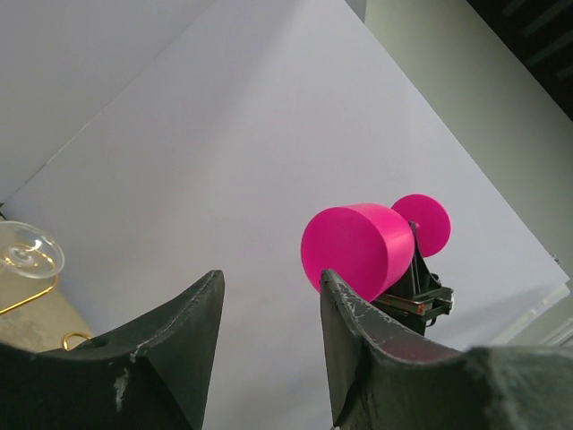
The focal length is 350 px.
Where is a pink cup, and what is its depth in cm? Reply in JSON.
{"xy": [363, 241], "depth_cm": 28.2}
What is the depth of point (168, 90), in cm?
80.7
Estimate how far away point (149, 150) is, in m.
0.817
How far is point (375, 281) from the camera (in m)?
0.278
